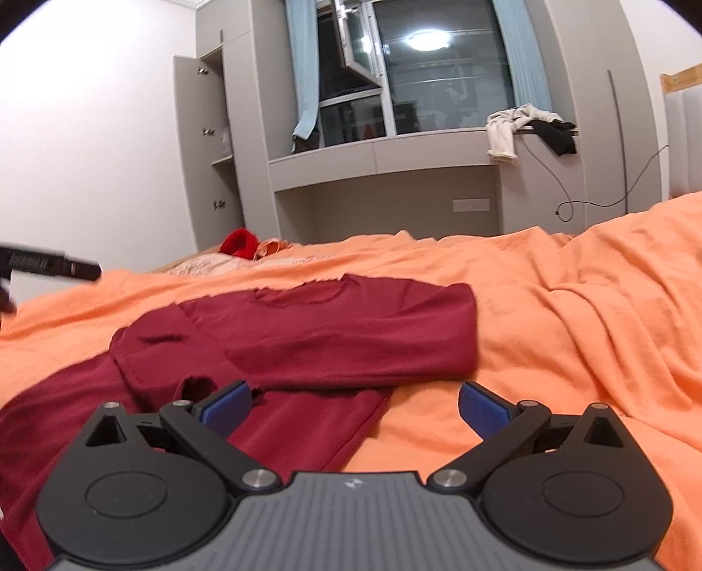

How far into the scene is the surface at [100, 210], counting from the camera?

Approximately 1.39 m.

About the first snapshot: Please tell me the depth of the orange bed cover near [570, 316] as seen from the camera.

Approximately 0.26 m.

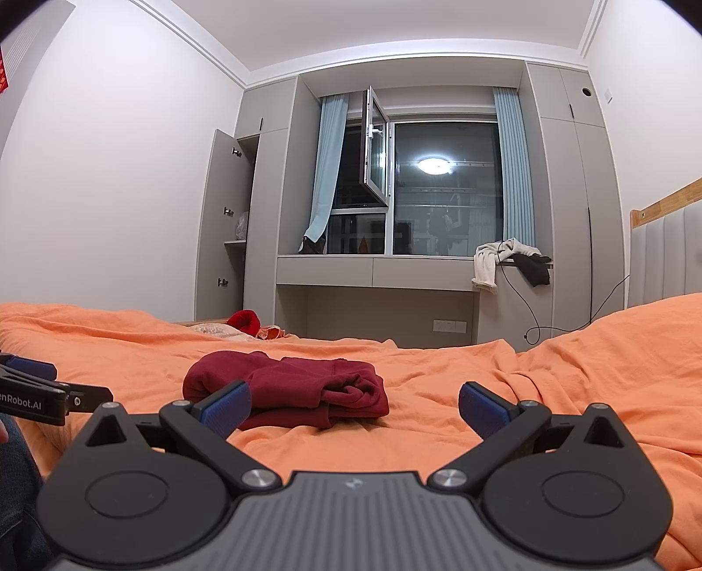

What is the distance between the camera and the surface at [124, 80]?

Approximately 1.28 m.

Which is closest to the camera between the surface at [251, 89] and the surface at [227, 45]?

The surface at [227, 45].

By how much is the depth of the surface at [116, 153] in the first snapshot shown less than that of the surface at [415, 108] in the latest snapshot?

1.13 m.

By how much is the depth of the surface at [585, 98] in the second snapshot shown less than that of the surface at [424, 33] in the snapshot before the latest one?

0.34 m.

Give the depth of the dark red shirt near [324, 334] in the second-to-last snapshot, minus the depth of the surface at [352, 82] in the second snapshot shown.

-2.06 m.

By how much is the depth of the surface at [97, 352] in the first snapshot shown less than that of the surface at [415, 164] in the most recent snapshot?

2.45 m.

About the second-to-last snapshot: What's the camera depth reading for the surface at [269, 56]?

Approximately 1.77 m.

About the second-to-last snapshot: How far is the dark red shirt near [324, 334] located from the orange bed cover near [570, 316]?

Approximately 0.23 m.

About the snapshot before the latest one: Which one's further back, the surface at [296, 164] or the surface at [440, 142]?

The surface at [296, 164].

